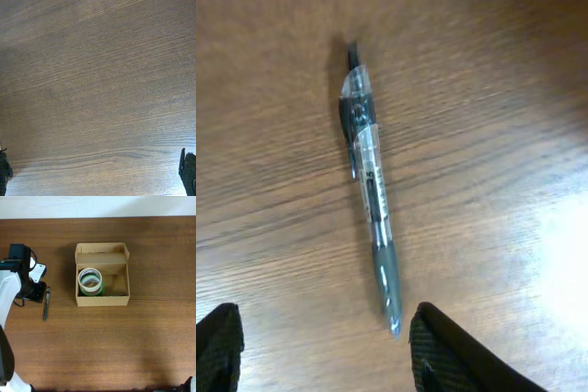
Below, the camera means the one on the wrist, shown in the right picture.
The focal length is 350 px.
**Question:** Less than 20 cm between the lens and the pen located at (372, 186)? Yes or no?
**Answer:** Yes

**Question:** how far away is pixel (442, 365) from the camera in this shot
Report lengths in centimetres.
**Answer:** 7.4

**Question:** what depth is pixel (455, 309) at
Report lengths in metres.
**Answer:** 0.194

